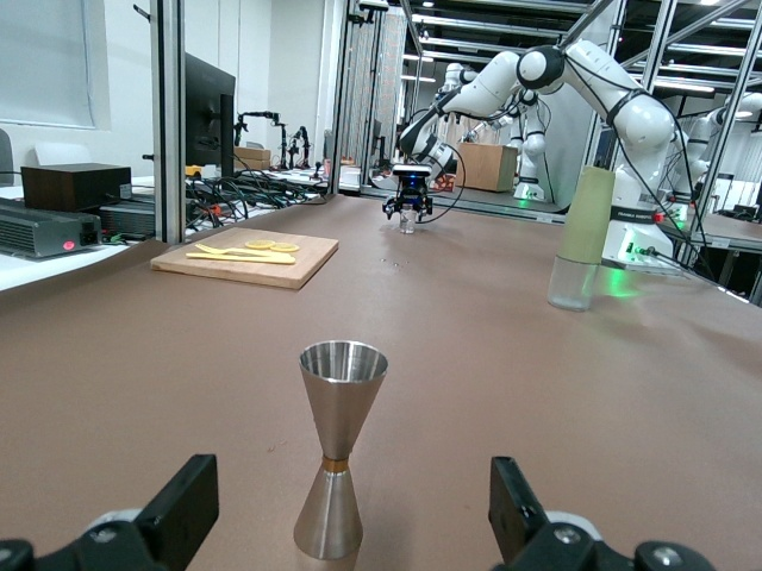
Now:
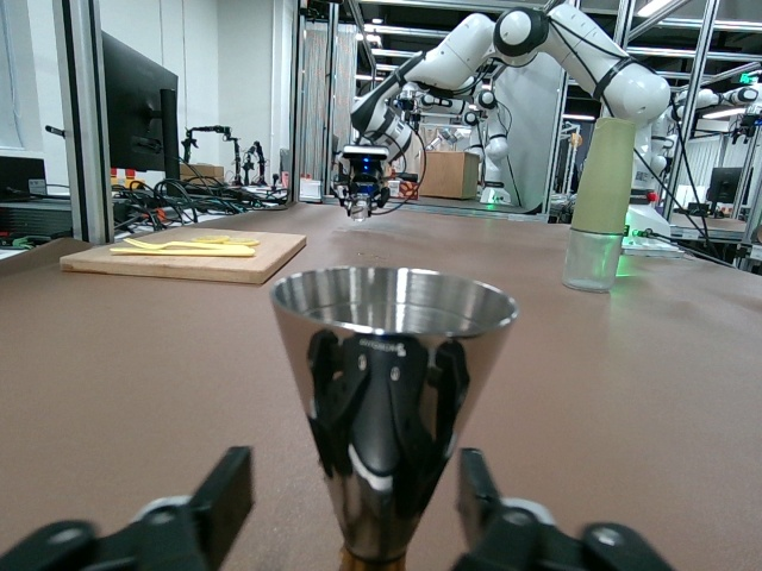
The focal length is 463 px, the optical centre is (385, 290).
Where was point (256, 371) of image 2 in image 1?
[291, 363]
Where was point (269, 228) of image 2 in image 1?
[308, 230]
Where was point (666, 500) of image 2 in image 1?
[529, 465]
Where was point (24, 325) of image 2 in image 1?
[138, 317]
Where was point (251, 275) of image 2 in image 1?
[291, 282]
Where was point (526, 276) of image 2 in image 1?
[520, 291]
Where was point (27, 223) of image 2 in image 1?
[120, 222]
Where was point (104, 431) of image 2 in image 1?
[201, 395]
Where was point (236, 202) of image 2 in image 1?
[281, 195]
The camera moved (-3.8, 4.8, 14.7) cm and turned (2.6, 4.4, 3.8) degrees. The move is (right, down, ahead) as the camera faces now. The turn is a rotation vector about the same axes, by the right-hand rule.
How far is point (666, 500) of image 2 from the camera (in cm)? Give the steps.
Same point in image 1: (529, 465)
Lens distortion: small
Without the rotation = (529, 465) rotated by (-2.6, -4.4, -3.8) degrees = (505, 477)
Parallax in x = 505 - 666 = -161 px
Pixels from centre = 505 - 385 = 120 px
Depth = (focal length * move right - pixels from centre * move ahead) / parallax = (463 * (-3.8) - 120 * 14.7) / (-161) = (-1759.4 - 1764) / (-161) = -3523.4 / (-161) = 21.9 cm
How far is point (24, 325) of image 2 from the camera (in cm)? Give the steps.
Same point in image 1: (138, 317)
Lens distortion: small
Without the rotation = (138, 317) rotated by (-2.6, -4.4, -3.8) degrees = (92, 358)
Parallax in x = 92 - 24 = 68 px
Pixels from centre = 92 - 385 = -293 px
Depth = (focal length * move right - pixels from centre * move ahead) / parallax = (463 * (-3.8) - (-293) * 14.7) / 68 = (-1759.4 - (-4307.1)) / 68 = 2547.7 / 68 = 37.5 cm
